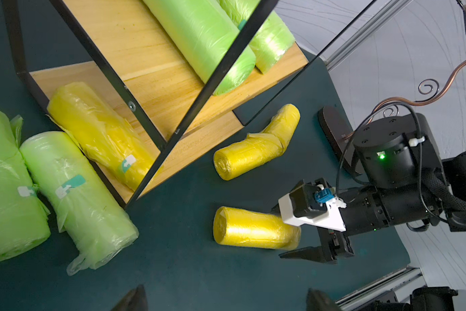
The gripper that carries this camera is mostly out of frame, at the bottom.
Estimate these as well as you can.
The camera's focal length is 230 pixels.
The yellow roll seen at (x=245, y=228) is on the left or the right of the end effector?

Right, as far as I can tell.

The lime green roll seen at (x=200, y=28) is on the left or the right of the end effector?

Left, as far as I can tell.

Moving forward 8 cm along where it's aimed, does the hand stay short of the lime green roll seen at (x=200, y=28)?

yes

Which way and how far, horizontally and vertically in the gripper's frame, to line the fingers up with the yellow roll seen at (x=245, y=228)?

In the tool frame, pointing the fingers straight at the yellow roll seen at (x=245, y=228) calls for a shift of 2.6 cm right and 12.1 cm down.

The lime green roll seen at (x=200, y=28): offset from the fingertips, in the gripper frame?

The gripper should go 2.0 cm left, 10.3 cm up and 14.1 cm forward.

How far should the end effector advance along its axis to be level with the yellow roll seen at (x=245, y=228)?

19.3 cm along the approach axis.

